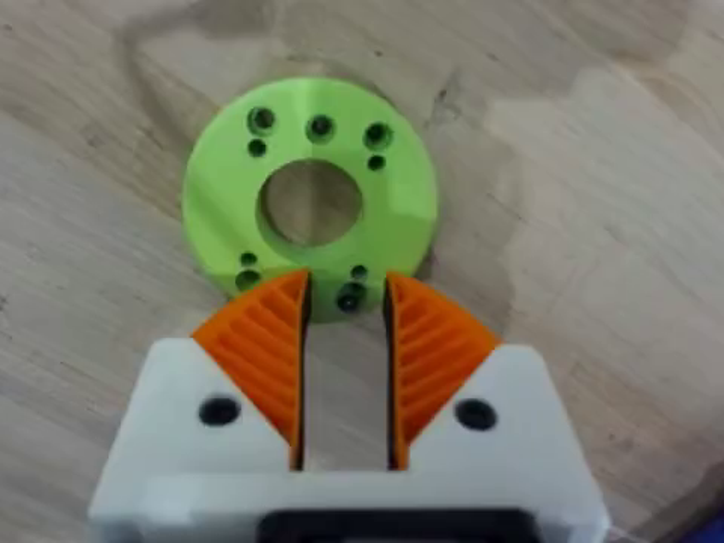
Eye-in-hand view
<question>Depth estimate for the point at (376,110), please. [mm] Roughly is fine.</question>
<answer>177 mm</answer>
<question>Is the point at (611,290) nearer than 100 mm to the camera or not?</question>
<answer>No</answer>
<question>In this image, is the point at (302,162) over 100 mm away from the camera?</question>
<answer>Yes</answer>
